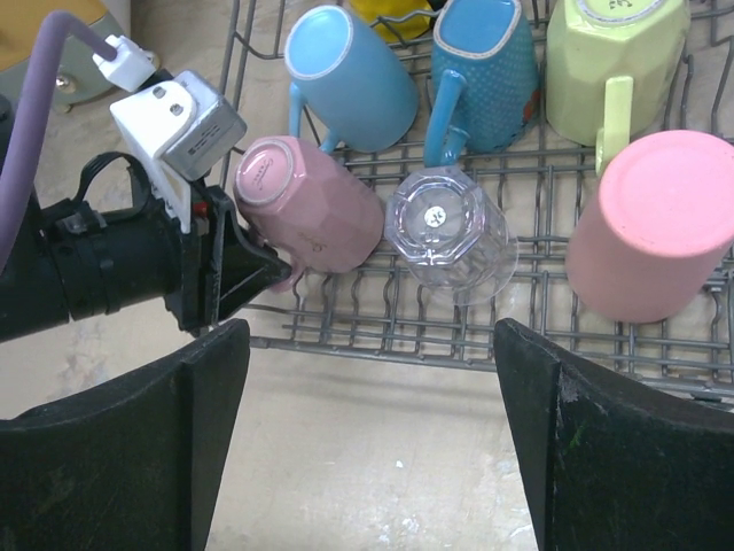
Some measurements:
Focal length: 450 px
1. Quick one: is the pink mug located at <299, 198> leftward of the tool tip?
yes
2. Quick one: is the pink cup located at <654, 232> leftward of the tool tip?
no
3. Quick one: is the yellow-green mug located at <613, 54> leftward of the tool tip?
no
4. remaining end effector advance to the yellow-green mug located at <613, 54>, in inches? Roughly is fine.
7 in
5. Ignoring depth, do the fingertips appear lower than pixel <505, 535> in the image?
no
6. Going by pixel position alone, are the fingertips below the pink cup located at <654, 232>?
yes
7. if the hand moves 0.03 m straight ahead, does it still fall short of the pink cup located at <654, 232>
yes
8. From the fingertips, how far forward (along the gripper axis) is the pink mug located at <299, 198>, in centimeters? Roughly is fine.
14 cm
